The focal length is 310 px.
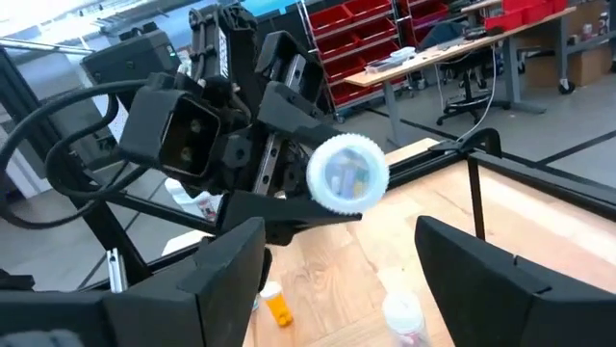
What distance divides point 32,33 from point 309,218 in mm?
5967

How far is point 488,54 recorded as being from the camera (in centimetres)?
303.2

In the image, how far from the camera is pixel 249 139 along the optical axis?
21.4 centimetres

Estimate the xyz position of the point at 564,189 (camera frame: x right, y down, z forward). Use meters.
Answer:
(0.380, 0.020, 0.460)

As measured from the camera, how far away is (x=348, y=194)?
0.423 ft

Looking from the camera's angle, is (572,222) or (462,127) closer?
(572,222)

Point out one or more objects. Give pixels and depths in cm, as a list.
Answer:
- orange bottle (279, 308): 41.3 cm

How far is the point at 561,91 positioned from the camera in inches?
120.58

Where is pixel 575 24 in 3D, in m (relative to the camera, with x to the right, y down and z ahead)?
(2.438, -1.389, 2.837)

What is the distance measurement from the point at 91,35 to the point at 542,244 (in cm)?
574.1

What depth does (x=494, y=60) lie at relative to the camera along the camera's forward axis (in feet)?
10.060

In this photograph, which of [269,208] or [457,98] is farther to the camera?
[457,98]

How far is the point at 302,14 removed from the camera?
14.532 ft

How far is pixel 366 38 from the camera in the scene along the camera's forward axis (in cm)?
443.4

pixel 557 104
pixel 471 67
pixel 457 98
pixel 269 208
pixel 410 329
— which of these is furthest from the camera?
pixel 457 98

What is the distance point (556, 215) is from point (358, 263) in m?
0.293

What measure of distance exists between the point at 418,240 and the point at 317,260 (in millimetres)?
445

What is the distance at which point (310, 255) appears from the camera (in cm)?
54.9
